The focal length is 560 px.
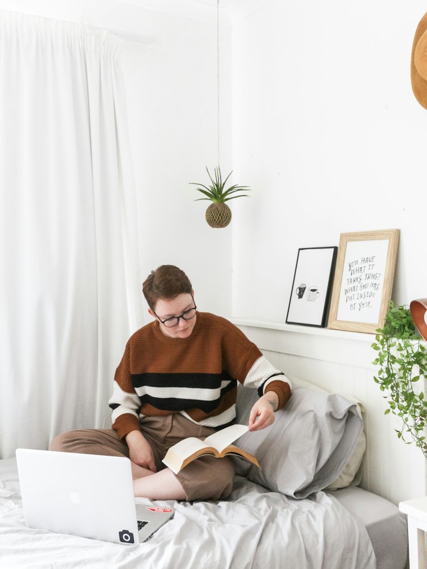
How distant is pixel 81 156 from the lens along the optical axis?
7.77ft

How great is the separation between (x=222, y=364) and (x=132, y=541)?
31.0 inches

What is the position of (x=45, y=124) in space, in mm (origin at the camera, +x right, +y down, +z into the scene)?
(-694, -663, 2308)

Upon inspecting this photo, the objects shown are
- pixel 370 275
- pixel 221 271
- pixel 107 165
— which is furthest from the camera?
pixel 221 271

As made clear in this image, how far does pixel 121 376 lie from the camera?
2117 mm

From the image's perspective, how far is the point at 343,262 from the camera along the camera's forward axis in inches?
83.1

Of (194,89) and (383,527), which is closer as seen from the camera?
(383,527)

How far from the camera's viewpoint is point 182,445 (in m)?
1.83

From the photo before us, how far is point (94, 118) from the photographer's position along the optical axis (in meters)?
2.38

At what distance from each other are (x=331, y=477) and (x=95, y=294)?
1.21 metres

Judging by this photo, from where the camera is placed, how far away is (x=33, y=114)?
2.28 metres

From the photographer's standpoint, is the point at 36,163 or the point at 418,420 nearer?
the point at 418,420

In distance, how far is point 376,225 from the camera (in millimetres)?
2014

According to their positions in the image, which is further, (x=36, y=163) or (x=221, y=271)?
(x=221, y=271)

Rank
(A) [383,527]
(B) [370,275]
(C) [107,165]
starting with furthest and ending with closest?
(C) [107,165] > (B) [370,275] > (A) [383,527]

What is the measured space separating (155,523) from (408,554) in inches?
29.7

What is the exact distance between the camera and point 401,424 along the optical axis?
1.78m

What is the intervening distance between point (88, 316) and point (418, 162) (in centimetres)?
142

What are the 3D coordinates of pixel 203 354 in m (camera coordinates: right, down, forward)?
(-0.04, 0.25, 2.05)

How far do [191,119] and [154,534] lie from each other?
1.94m

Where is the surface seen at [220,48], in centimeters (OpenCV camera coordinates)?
(4, -120, 283)

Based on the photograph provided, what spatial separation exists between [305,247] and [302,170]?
330 mm

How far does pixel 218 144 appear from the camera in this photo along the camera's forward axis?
282cm
